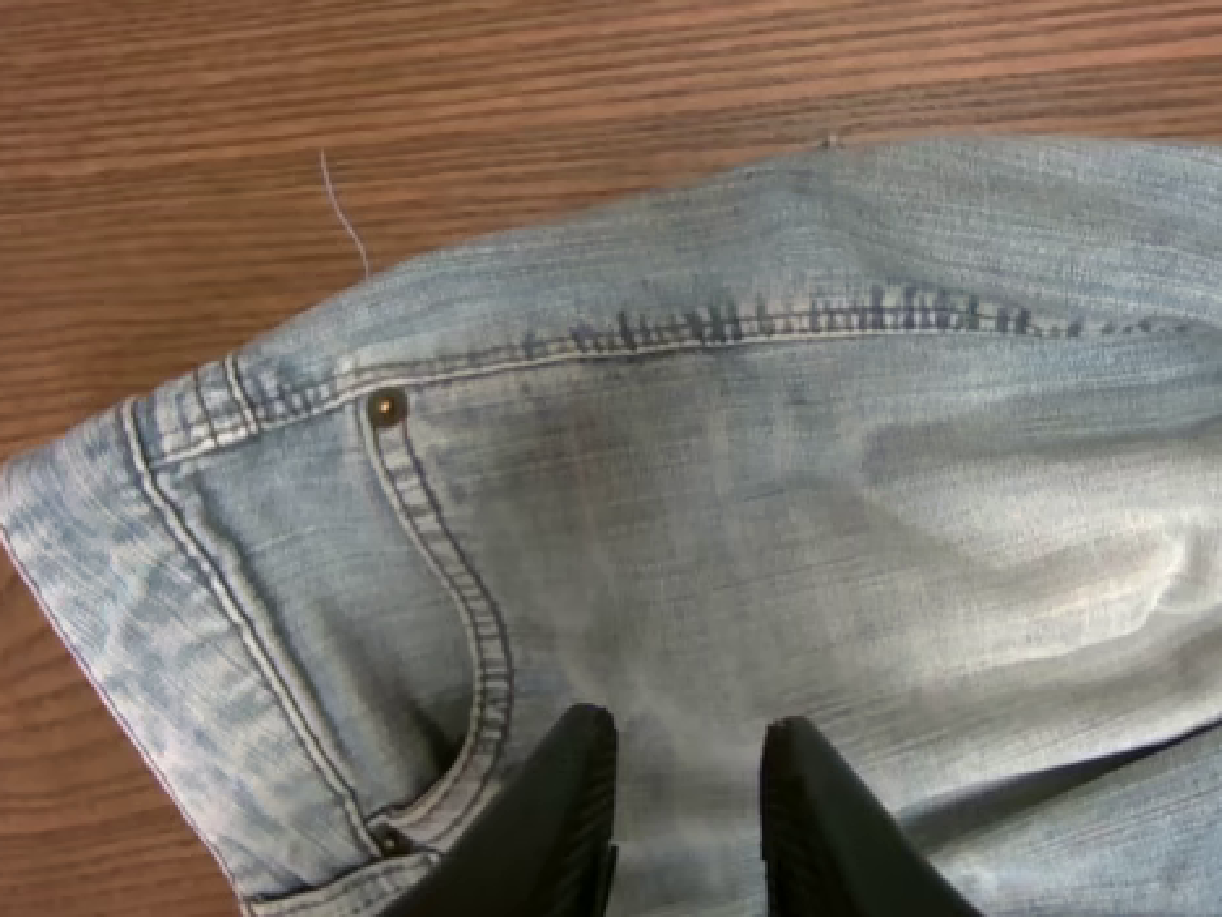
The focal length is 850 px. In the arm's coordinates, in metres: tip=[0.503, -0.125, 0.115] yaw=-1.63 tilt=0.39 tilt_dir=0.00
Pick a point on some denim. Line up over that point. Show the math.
Denim: pixel (980, 448)
Going straight down, the gripper lands at: (704, 560)
Gap right in the picture ≈ 0.065 m
Gap up in the picture ≈ 0.028 m
Picture right, in the arm's axes = (cos(yaw), sin(yaw)) = (cos(-1.63), sin(-1.63)) = (-0.059, -0.998)
Picture up, in the arm's axes = (-sin(yaw), cos(yaw)) = (0.998, -0.059)
Move = gap right × picture right + gap up × picture up = 0.065 × (-0.059, -0.998) + 0.028 × (0.998, -0.059) = (0.024, -0.067) m
Target = tip + move = (0.503, -0.125) + (0.024, -0.067) = (0.527, -0.192) m
Distance to move = √(0.024² + (-0.067)²) = 0.071 m
Lined up before moving (within 0.02 m)? 0.071 ≥ 0.02, so no
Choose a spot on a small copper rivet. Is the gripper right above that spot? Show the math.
Small copper rivet: pixel (387, 406)
Going straight down, the gripper lands at: (704, 560)
Gap right in the picture ≈ -0.073 m
Gap up in the picture ≈ 0.037 m
Picture right, in the arm's axes = (cos(yaw), sin(yaw)) = (cos(-1.63), sin(-1.63)) = (-0.059, -0.998)
Picture up, in the arm's axes = (-sin(yaw), cos(yaw)) = (0.998, -0.059)
Move = gap right × picture right + gap up × picture up = -0.073 × (-0.059, -0.998) + 0.037 × (0.998, -0.059) = (0.041, 0.071) m
Target = tip + move = (0.503, -0.125) + (0.041, 0.071) = (0.544, -0.054) m
Distance to move = √(0.041² + 0.071²) = 0.082 m
Lined up (within 0.02 m)? 0.082 ≥ 0.02, so no
